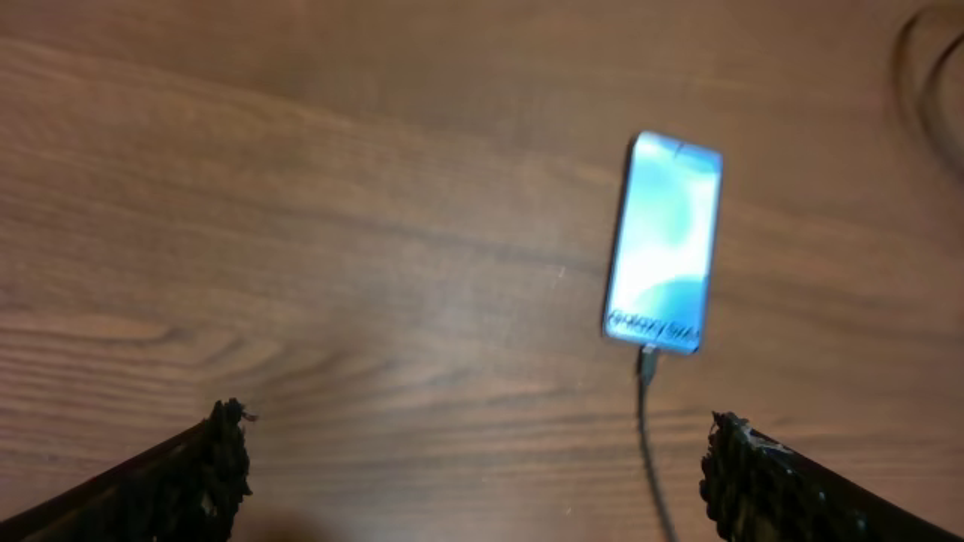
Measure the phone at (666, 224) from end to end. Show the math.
Actual span ≈ 15.7 cm
Endpoints: (650, 345), (678, 141)
Span in pixels = √((678 − 650)² + (345 − 141)²) = 206 px
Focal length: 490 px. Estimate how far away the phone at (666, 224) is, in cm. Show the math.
Distance = focal length × actual span / span in pixels = 490 × 15.7 / 206 = 37.3 cm
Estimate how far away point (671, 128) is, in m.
0.385
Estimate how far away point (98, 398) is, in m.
0.287
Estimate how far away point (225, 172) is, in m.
0.319
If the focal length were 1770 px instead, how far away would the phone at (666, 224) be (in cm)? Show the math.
Distance = focal length × actual span / span in pixels = 1770 × 15.7 / 206 = 134.9 cm
